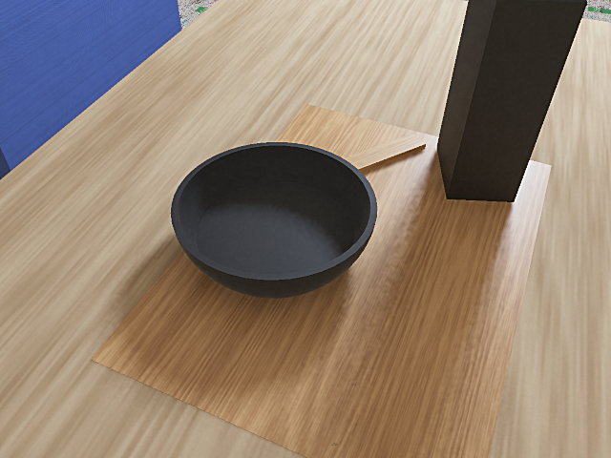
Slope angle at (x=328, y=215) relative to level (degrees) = 0
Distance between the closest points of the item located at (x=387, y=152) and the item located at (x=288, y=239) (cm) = 1.8
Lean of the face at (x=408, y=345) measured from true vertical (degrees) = 90
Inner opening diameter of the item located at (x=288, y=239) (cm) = 12.1
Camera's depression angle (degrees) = 44
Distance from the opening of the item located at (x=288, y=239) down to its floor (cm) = 2.6
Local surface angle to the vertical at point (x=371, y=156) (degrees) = 90
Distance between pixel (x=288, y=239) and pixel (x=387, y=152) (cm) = 12.5
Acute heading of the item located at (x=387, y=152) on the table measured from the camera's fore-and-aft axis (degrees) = 58
